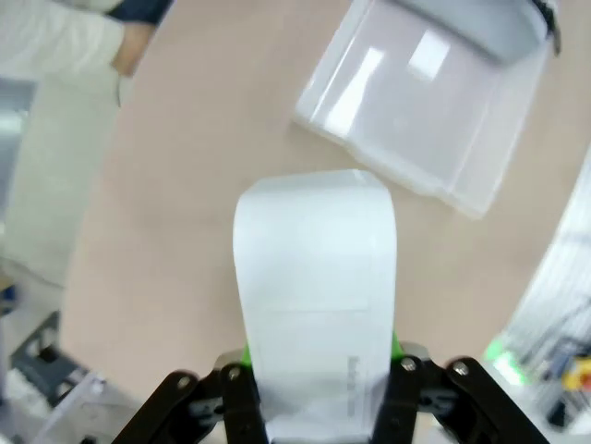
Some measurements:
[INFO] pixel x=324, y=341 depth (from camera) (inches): 3.9
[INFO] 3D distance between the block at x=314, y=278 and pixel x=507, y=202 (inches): 15.2
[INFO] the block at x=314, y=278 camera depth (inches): 3.7
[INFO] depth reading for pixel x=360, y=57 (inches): 13.5
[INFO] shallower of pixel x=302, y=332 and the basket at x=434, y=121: pixel x=302, y=332
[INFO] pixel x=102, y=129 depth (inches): 48.1
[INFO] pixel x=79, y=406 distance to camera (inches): 55.6
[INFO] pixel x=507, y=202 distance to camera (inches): 14.6
